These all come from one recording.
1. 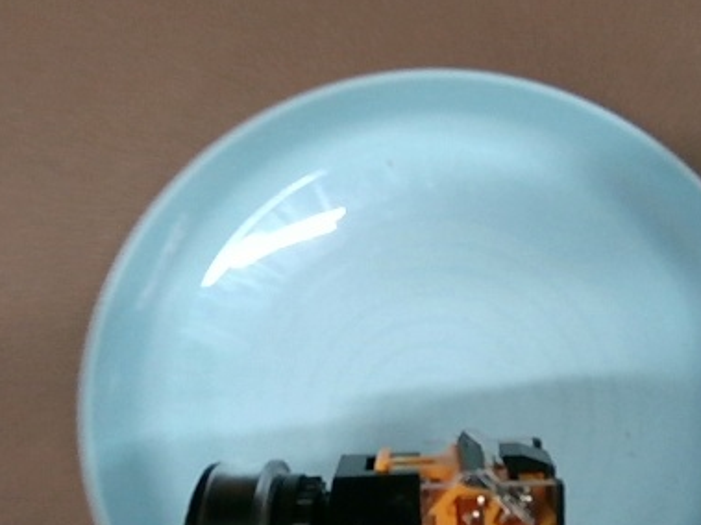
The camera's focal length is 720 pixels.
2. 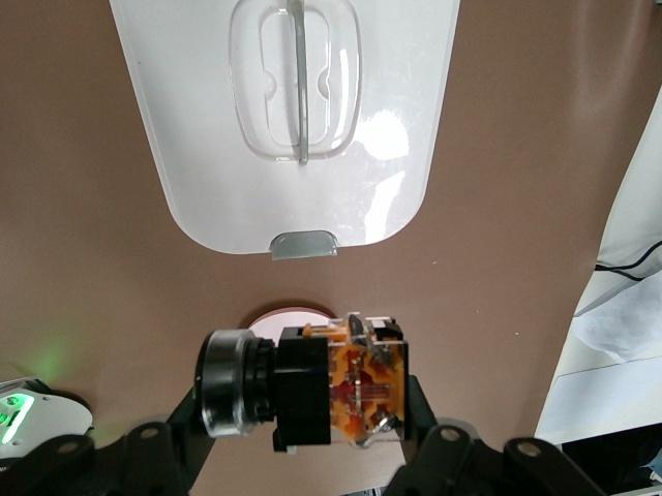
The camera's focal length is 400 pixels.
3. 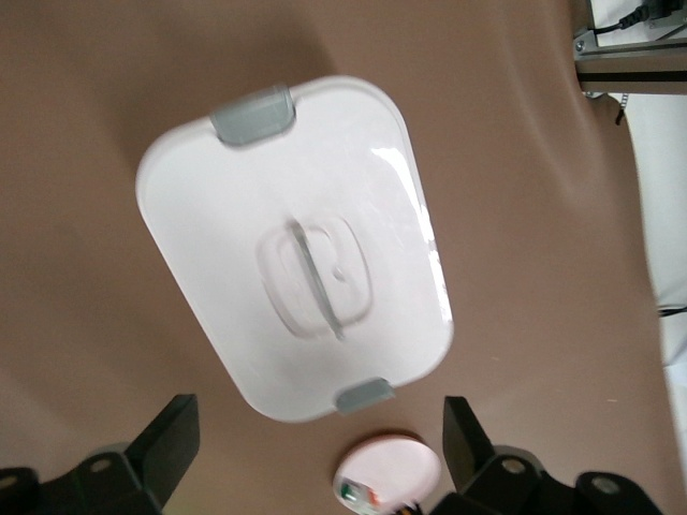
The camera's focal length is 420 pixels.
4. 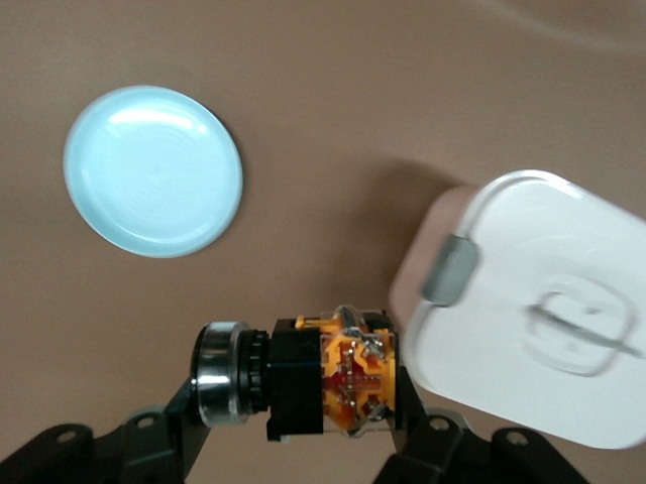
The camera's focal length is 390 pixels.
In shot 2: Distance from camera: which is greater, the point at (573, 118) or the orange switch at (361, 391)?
The point at (573, 118).
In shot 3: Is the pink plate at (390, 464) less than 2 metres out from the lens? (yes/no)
Yes.
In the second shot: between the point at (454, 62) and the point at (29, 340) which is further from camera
The point at (29, 340).
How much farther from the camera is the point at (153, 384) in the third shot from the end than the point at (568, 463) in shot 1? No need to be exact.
0.54 metres.
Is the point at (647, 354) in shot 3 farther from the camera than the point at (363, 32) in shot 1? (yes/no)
Yes.
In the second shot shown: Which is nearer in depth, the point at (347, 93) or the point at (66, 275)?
The point at (347, 93).
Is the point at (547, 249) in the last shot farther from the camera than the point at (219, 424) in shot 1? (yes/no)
Yes.
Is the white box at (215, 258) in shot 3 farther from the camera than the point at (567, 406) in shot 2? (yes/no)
No.
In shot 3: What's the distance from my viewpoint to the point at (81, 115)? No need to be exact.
0.44 metres.
